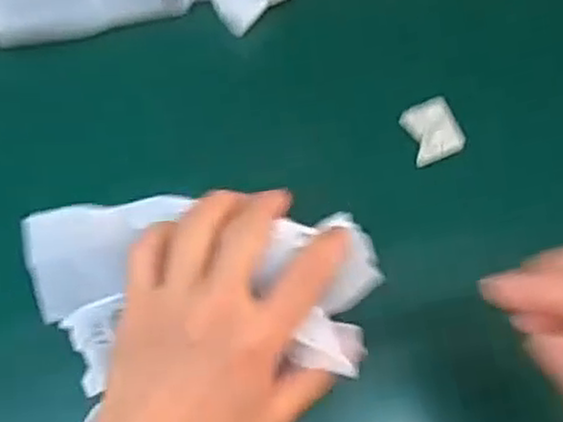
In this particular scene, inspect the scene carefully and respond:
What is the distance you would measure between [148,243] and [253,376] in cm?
7.5

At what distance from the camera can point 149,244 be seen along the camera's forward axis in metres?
0.34

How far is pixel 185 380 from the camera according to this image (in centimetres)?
32.0

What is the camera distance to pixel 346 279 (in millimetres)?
361

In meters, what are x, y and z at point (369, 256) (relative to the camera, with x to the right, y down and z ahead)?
(0.043, 0.022, 0.371)

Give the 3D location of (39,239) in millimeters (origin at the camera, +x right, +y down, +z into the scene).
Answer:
(-115, 14, 366)

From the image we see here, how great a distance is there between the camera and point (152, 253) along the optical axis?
1.120ft

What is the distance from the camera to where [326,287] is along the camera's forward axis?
0.35 meters

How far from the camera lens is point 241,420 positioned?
1.059 feet

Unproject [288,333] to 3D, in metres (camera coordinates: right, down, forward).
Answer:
(0.003, 0.054, 0.339)

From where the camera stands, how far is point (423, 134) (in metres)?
0.41

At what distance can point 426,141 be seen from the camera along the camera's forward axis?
0.41 meters

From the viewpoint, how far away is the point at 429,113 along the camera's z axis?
407 mm
